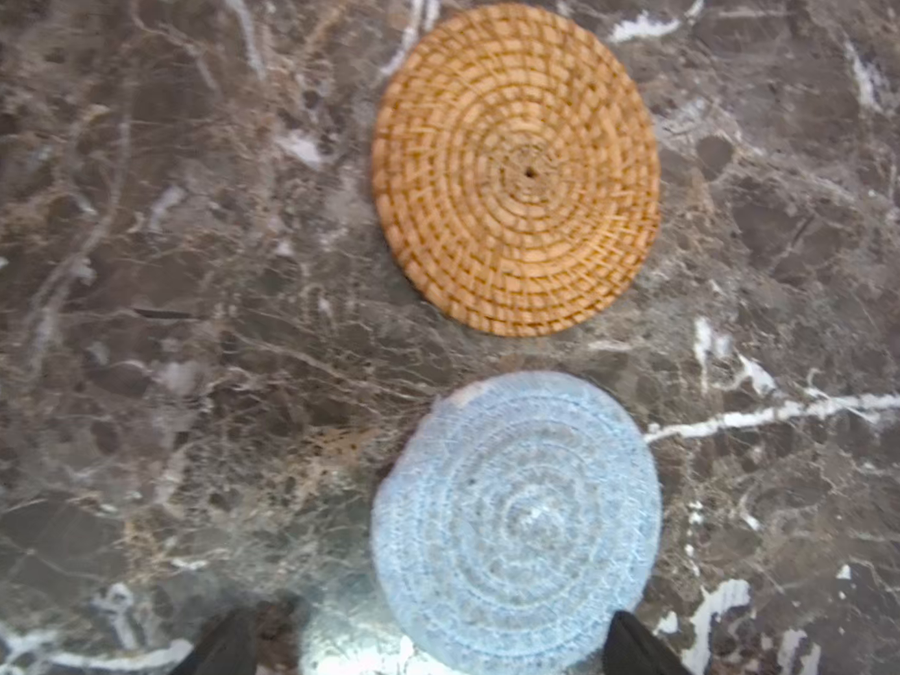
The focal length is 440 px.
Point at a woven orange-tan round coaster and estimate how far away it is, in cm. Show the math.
Location: (514, 139)
Edges: (375, 200), (654, 140)
Span in the image = sqrt((654 - 375)^2 + (200 - 140)^2) = 285 px
Actual span: about 10.6 cm
Distance from the camera = focal length * actual span / span in the image = 440 * 10.6 / 285 = 16.4 cm
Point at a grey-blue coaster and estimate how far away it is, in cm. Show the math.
Location: (518, 505)
Edges: (435, 657), (605, 393)
Span in the image = sqrt((605 - 435)^2 + (657 - 393)^2) = 314 px
Actual span: about 10.6 cm
Distance from the camera = focal length * actual span / span in the image = 440 * 10.6 / 314 = 14.9 cm
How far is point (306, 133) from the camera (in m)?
0.144
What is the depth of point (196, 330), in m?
0.141
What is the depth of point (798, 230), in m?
0.178
